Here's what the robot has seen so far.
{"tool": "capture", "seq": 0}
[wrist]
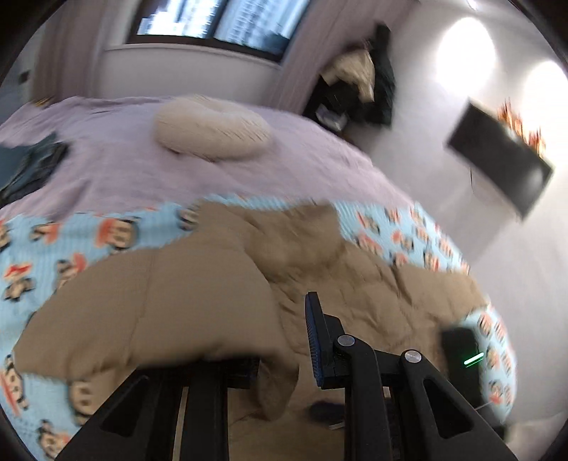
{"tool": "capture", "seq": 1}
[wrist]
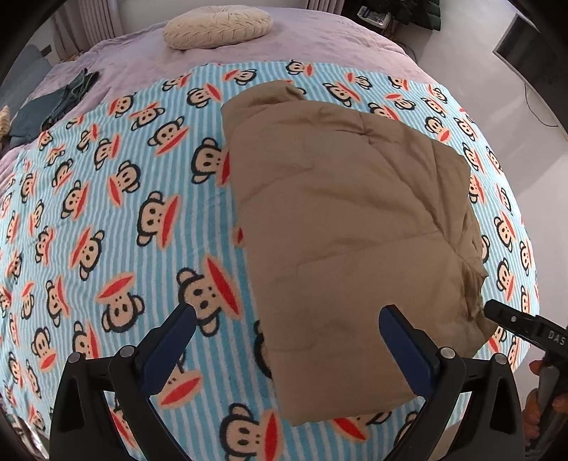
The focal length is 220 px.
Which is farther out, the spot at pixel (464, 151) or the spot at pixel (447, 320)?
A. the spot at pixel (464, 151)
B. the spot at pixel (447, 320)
A
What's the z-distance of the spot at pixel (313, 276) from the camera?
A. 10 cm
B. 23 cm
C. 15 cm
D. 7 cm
C
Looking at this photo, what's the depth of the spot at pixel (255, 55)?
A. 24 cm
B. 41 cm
B
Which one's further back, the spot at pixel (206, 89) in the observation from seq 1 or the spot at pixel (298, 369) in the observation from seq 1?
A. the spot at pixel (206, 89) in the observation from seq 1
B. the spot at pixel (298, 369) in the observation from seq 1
A
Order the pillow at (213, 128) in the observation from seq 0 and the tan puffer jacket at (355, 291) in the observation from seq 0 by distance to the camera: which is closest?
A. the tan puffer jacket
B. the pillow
A
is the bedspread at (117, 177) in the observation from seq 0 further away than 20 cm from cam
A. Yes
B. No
A
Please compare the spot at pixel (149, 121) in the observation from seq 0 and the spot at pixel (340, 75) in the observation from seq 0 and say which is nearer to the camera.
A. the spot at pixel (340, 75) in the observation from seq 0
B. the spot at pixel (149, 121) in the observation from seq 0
B
